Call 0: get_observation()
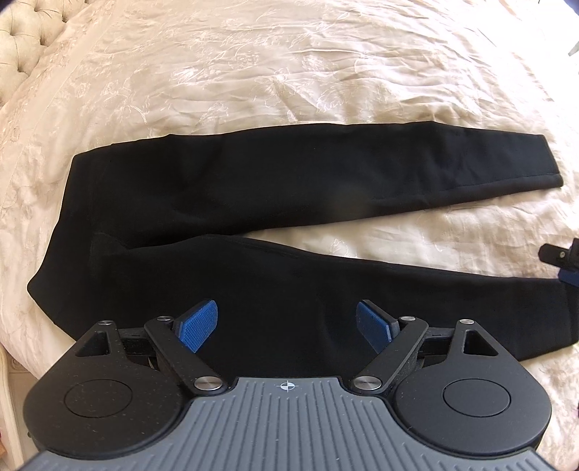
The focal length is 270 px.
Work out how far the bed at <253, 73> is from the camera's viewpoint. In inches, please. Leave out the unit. 14.2
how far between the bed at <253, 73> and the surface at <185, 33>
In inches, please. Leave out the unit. 11.4
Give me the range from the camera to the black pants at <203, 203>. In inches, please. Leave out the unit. 12.1
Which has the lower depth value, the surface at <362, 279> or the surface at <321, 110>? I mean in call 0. surface at <362, 279>
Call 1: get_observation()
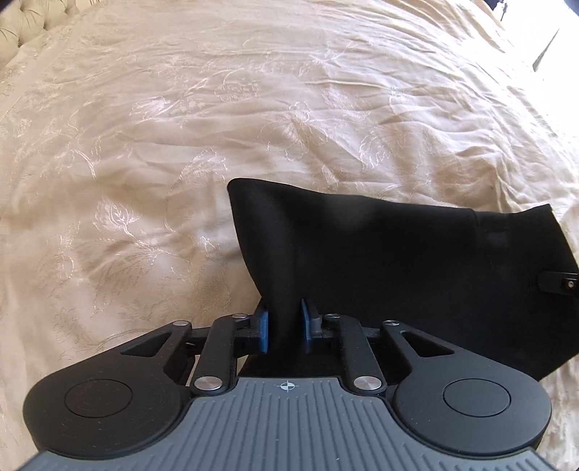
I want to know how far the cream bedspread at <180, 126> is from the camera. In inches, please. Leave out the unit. 10.0
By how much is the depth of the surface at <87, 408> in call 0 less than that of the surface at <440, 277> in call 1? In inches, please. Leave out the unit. 4.3
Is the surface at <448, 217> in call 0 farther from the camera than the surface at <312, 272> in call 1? Yes.
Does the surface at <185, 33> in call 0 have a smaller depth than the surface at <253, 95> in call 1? No.
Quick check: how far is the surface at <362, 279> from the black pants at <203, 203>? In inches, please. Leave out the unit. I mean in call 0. 7.9
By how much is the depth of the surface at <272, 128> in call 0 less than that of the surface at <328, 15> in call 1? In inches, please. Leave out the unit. 5.6
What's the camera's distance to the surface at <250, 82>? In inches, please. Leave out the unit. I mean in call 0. 14.0
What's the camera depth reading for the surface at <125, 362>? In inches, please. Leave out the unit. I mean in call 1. 2.4
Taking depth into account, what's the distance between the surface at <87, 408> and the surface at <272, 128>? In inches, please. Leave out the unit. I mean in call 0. 13.4
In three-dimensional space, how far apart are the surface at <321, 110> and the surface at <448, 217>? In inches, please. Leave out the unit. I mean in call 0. 8.4
